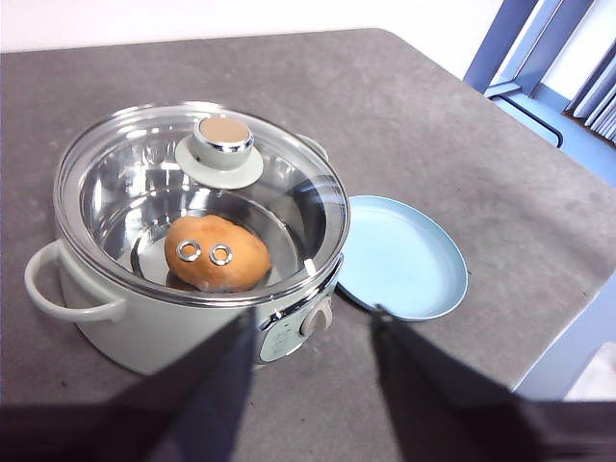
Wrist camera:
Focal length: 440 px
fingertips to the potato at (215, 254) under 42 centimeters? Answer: Yes
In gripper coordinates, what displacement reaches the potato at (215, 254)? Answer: 7.1 centimeters left, 5.2 centimeters down, 17.0 centimeters forward
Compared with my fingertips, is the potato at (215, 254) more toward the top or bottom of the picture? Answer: Top
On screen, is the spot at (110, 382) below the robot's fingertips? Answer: Yes
